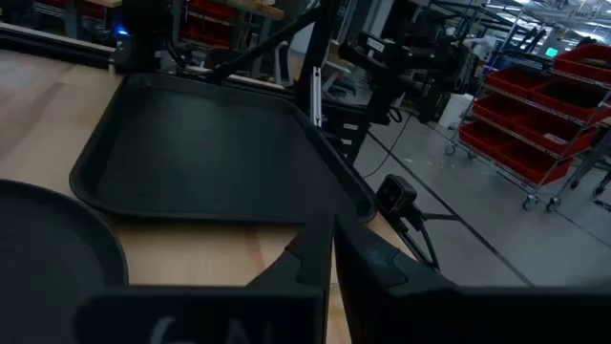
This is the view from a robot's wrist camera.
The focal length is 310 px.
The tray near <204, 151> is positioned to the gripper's left.
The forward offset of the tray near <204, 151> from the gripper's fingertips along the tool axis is 33.5 centimetres.
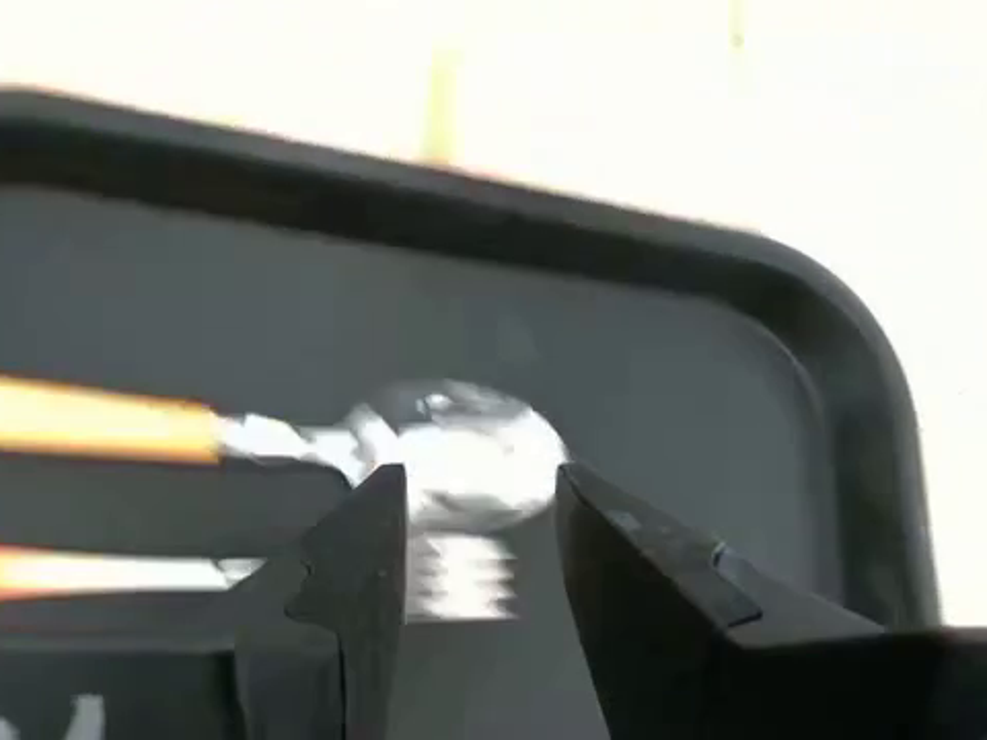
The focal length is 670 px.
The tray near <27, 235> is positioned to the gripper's left.
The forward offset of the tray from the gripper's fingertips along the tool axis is 9.9 centimetres.
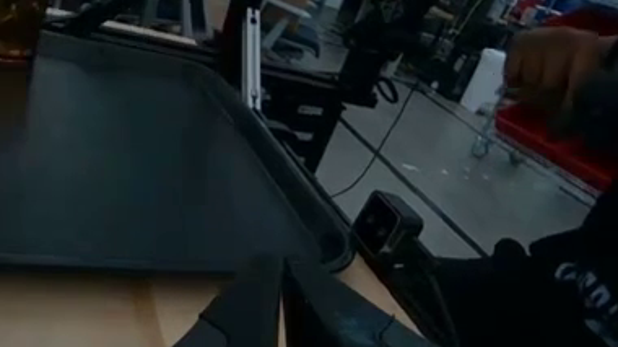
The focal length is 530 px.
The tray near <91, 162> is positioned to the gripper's left.
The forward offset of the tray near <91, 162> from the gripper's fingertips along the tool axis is 33.3 centimetres.
